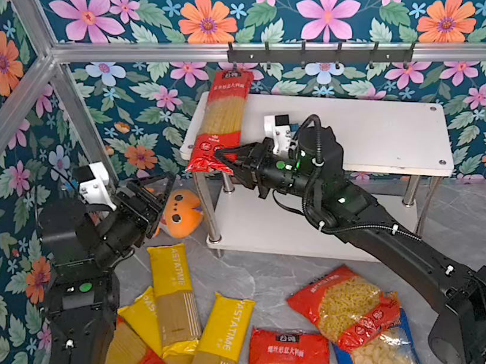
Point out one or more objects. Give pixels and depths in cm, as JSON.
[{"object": "black hook rail", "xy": [266, 55], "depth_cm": 94.2}]
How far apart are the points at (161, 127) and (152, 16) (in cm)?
28.8
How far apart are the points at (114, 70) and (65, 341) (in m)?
0.71
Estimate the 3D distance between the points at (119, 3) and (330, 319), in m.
0.77
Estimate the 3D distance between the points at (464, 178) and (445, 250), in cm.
28.4
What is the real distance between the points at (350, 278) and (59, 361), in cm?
61.5
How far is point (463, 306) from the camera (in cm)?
54.6
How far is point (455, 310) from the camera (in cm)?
54.1
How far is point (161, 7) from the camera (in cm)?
89.0
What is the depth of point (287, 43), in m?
0.95
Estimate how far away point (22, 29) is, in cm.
89.0
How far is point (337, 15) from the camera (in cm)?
89.6
